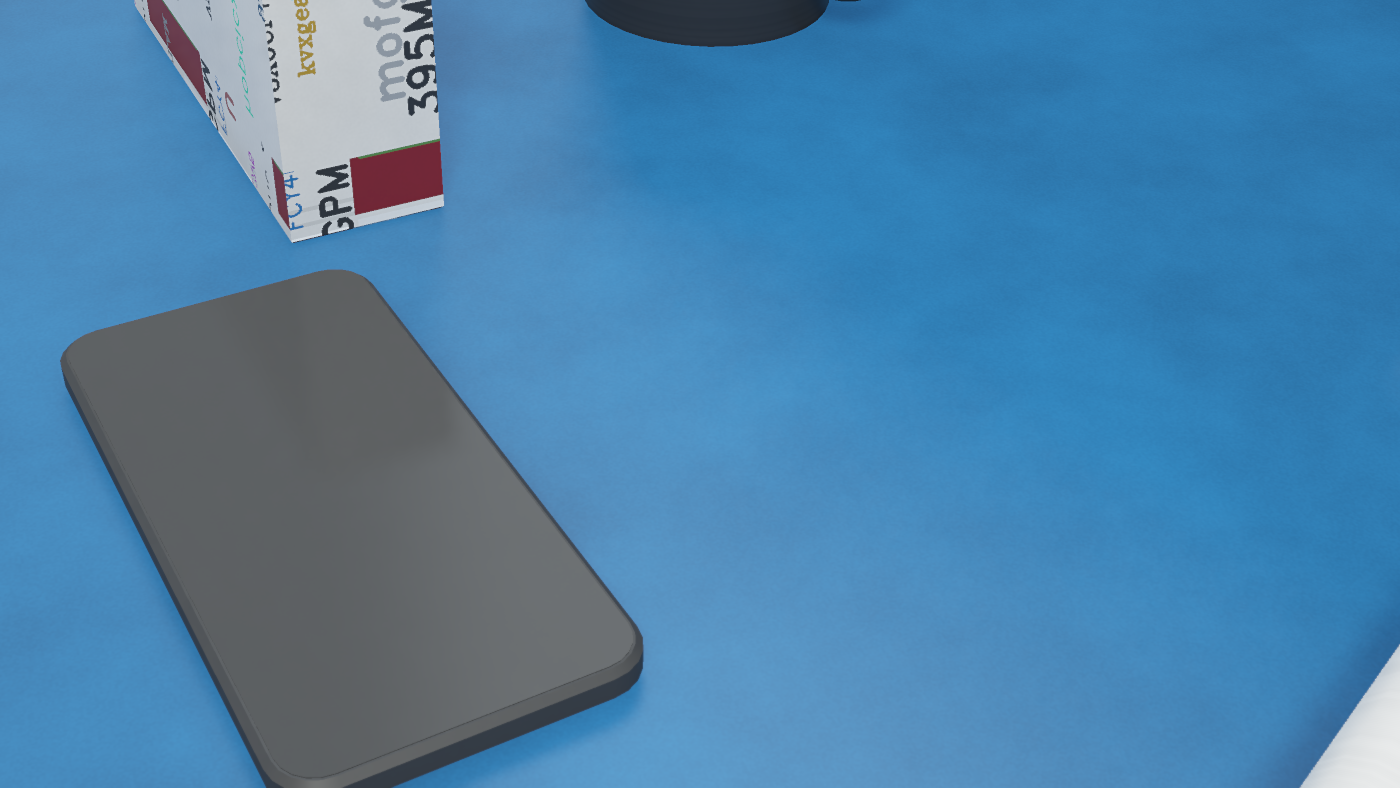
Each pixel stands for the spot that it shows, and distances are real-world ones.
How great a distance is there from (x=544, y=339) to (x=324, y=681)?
125mm

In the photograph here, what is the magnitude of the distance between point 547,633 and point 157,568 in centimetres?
8.2

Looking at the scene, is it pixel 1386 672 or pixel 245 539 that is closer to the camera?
pixel 1386 672

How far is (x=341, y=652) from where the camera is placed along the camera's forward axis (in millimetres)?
335

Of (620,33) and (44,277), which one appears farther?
(620,33)

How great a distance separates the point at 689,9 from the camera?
0.551m

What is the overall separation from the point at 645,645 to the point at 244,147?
8.07 inches

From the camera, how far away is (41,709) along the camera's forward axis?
1.092ft

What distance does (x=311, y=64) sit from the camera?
0.435 meters

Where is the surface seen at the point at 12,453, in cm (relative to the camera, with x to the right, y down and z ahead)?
(-14.9, 1.3, 39.1)

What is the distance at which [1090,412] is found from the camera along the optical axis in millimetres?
415

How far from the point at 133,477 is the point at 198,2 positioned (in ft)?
0.539

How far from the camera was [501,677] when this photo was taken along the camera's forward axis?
332mm

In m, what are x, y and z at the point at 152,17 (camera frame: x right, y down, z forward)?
(-0.166, -0.114, 0.546)

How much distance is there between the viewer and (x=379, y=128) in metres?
0.454

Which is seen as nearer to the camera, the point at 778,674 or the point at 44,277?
the point at 778,674

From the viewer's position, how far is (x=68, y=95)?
52.0 centimetres
